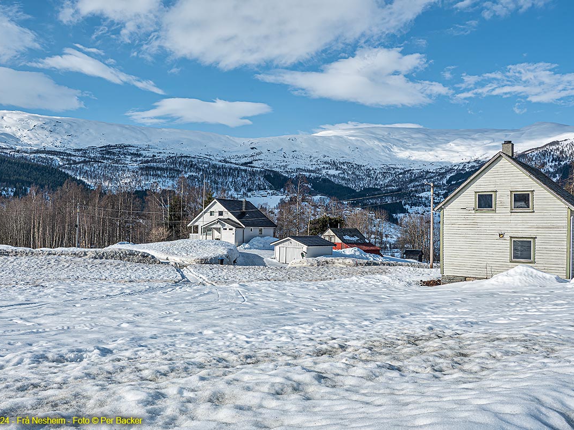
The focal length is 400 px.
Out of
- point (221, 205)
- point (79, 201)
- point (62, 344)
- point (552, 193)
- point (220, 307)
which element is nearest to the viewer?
point (62, 344)

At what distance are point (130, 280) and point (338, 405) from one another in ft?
61.3

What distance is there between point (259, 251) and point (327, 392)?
45.1 meters

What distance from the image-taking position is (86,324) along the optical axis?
10220 mm

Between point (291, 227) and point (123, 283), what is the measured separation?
54.8 m

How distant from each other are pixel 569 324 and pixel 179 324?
956cm

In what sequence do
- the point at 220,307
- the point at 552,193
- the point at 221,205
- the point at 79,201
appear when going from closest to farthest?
the point at 220,307
the point at 552,193
the point at 221,205
the point at 79,201

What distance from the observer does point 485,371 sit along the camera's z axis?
248 inches

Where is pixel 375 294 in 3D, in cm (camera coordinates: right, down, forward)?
(380, 343, 1738)

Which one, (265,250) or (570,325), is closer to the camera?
(570,325)

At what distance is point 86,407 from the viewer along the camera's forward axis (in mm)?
4799

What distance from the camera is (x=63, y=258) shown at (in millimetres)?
27560

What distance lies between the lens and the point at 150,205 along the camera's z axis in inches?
2992

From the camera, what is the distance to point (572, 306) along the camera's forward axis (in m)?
12.3

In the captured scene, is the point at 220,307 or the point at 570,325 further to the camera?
the point at 220,307

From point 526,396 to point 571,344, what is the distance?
447 centimetres

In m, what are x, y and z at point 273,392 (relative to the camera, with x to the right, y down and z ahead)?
(-0.18, 2.39, 5.41)

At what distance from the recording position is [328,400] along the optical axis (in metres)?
5.08

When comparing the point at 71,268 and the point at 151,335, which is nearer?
the point at 151,335

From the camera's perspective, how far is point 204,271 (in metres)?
26.1

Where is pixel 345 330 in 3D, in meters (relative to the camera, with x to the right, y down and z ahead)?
(1.41, 2.81, 9.76)

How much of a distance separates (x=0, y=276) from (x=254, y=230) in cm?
3960

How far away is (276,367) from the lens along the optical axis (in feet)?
21.8
